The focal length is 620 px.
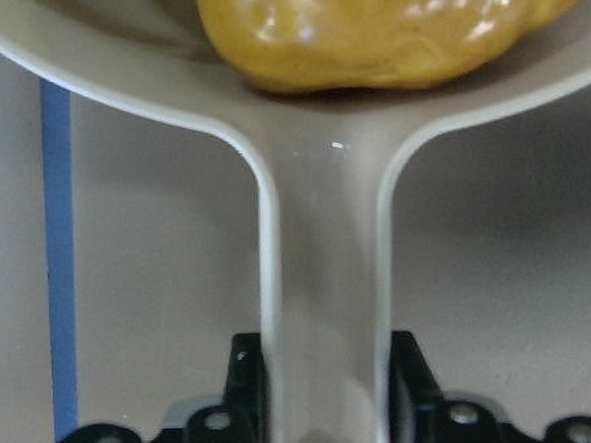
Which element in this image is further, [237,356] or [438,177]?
[438,177]

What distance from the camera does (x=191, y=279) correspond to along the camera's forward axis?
231 mm

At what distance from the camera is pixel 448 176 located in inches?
8.63

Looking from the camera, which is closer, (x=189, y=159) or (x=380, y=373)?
(x=380, y=373)

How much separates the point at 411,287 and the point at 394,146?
106 millimetres

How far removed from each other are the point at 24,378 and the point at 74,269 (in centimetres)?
5.4

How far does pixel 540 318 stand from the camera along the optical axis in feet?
0.78

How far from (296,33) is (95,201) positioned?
0.363ft

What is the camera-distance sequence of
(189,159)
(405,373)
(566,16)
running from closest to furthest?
1. (405,373)
2. (566,16)
3. (189,159)

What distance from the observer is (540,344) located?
0.24 m

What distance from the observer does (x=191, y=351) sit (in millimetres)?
241

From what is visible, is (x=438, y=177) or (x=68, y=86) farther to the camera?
(x=438, y=177)

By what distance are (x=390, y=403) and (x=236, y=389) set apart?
0.138ft

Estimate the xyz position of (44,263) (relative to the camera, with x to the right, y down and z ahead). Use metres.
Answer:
(-0.093, 0.016, 0.227)

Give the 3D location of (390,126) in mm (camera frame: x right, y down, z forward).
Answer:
(22, -22, 142)

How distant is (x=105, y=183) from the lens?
0.713 feet

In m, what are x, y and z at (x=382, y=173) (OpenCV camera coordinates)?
(0.019, -0.011, 0.138)

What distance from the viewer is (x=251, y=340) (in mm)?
148

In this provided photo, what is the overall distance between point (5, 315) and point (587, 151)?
0.726 ft

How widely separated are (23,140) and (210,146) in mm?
65

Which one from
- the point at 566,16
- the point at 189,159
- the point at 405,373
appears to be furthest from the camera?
the point at 189,159

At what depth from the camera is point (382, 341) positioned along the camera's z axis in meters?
0.14

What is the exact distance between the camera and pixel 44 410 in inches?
9.78
